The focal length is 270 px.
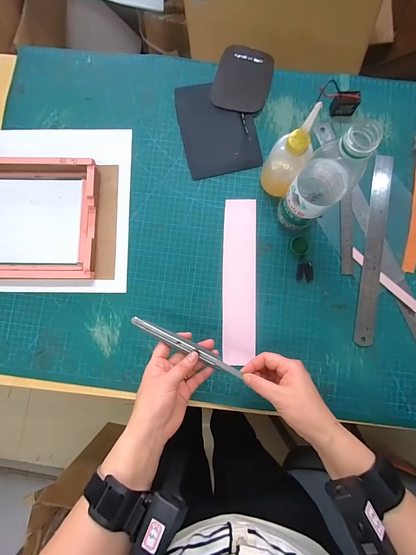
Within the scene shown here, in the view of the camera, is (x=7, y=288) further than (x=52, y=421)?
No

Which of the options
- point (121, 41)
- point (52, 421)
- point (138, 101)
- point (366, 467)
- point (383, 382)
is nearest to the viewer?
point (366, 467)

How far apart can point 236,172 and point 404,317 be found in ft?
1.222

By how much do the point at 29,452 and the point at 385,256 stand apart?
1.588 meters

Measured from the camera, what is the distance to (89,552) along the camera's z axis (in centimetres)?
25.7

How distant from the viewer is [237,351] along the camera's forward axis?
0.438 metres

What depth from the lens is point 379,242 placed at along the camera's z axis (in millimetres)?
456

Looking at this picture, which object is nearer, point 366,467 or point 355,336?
point 366,467

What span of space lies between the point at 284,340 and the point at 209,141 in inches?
14.46

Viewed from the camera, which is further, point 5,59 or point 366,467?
point 5,59

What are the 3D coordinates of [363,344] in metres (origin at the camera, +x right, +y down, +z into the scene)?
(0.254, 0.110, 0.443)

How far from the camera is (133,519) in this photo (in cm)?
27.1

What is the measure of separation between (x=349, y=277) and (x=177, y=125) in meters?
0.400

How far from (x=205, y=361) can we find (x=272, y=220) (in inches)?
10.22

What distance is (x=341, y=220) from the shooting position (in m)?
0.464

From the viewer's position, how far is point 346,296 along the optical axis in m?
0.452

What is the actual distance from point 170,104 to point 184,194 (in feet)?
0.557

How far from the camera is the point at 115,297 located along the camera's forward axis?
0.460m

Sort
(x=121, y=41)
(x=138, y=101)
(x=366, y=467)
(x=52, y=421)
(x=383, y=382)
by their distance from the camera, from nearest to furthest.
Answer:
(x=366, y=467) → (x=383, y=382) → (x=138, y=101) → (x=121, y=41) → (x=52, y=421)

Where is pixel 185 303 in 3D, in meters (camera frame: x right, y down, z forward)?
(-0.038, 0.044, 0.457)

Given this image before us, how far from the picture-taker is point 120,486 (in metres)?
0.275

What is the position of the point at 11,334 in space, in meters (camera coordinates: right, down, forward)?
(-0.335, 0.096, 0.461)

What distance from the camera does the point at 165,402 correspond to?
320 millimetres
